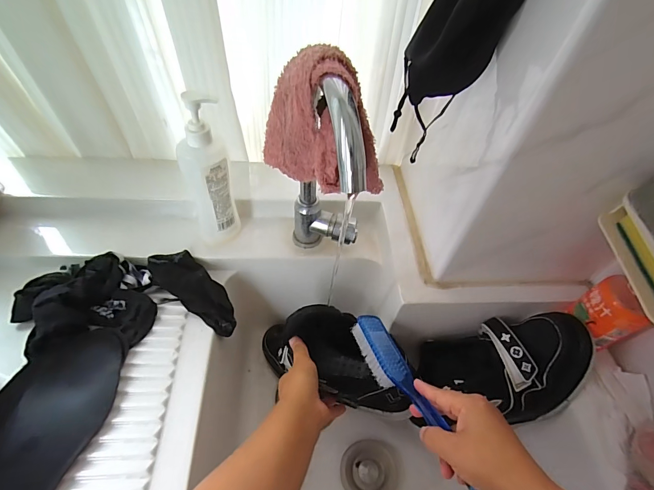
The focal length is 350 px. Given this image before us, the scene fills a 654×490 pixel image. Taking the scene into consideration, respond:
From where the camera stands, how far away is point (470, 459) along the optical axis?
29.8 centimetres

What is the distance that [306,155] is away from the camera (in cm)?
36.0

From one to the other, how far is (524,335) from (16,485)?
0.589 m

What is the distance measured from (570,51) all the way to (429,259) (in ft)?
1.011

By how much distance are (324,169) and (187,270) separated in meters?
0.305

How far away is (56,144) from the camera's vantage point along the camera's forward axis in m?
0.601

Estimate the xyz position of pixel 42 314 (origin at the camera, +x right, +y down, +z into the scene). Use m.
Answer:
(-0.341, 0.084, 0.423)

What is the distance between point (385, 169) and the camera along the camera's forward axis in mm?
669

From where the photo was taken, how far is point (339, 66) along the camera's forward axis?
0.291 m

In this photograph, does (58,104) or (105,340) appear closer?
(105,340)

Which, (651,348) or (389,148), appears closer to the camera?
(651,348)

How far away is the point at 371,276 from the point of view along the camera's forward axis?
1.950ft

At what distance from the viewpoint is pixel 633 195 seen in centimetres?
34.7

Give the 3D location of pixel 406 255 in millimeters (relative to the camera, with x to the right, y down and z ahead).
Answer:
(121, 15, 533)

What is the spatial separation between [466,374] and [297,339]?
0.798ft

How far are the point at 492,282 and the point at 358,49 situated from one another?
0.397m

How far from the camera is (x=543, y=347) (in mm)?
442

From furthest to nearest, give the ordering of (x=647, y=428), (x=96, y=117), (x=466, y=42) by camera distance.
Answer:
(x=96, y=117) → (x=647, y=428) → (x=466, y=42)

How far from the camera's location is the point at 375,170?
1.241 ft

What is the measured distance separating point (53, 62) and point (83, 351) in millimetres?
391

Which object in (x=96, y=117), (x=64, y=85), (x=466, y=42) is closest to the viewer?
(x=466, y=42)

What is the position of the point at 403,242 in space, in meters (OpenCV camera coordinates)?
(0.118, -0.003, 0.547)

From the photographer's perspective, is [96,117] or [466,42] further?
[96,117]
